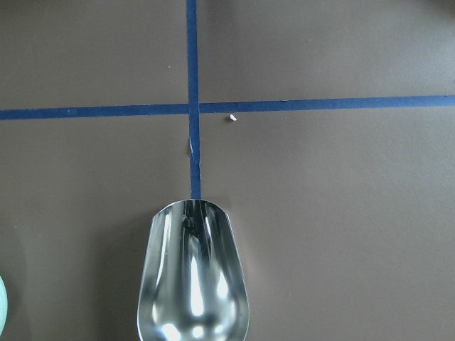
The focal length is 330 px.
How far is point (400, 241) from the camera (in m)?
0.323
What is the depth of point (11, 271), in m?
0.327
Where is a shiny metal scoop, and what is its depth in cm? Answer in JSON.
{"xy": [193, 298], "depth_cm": 29.8}
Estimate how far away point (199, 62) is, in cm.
32.2
